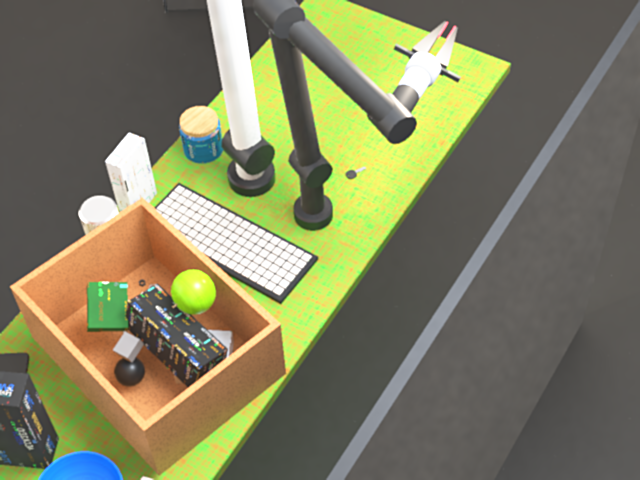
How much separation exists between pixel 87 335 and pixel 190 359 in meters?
0.292

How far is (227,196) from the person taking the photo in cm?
235.8

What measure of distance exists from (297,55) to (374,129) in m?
0.572

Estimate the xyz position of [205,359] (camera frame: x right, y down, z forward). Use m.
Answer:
(-0.201, 0.210, 1.972)

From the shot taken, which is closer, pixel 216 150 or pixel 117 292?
pixel 117 292

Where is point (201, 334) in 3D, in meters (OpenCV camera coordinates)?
(-0.212, 0.169, 2.009)

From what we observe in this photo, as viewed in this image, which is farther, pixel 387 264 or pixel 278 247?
pixel 387 264

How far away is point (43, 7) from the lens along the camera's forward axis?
4.033 meters

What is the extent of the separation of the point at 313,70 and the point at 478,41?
4.667 feet

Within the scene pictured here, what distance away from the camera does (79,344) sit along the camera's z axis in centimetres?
214.4

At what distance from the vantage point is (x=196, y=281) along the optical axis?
1.989m

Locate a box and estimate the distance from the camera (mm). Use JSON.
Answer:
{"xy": [131, 172], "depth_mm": 2236}

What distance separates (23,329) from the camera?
85.53 inches

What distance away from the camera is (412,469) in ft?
6.113

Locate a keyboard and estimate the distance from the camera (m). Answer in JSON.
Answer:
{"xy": [237, 243], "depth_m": 2.263}

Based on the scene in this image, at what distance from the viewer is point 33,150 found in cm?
361.4

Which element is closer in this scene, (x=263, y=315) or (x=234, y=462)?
(x=263, y=315)

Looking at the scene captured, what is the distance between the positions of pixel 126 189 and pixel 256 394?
0.506 m

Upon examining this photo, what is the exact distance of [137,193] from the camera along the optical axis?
2.291 metres
